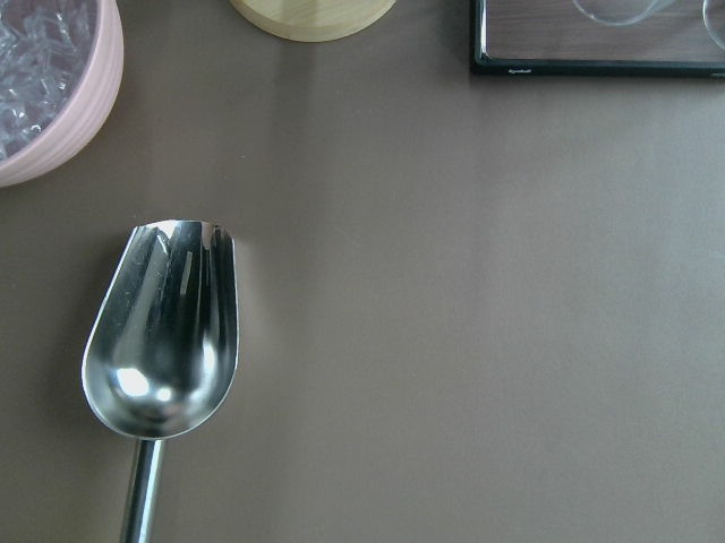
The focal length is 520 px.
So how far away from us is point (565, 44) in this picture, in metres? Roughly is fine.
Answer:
0.38 metres
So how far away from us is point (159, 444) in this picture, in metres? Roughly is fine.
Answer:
0.34 metres
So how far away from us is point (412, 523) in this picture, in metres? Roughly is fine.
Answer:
0.37 metres
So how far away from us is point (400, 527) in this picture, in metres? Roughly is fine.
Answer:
0.37 metres
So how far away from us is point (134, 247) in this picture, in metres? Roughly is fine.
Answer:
0.36 metres
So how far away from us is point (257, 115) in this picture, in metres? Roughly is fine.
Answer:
0.39 metres
